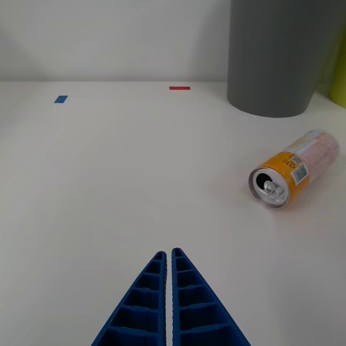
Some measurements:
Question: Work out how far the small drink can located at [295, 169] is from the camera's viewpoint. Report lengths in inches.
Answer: about 12.1 in

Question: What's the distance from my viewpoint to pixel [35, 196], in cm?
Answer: about 33.9 cm

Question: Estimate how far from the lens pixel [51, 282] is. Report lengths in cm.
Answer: about 25.0 cm

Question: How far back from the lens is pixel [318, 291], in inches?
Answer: about 9.6 in

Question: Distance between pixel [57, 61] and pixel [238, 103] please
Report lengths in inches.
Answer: about 16.1 in

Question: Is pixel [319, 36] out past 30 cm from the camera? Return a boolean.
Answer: true

